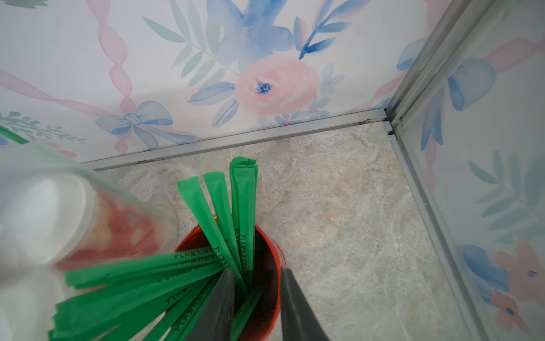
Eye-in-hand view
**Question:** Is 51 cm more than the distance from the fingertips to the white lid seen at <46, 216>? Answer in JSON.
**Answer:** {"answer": true}

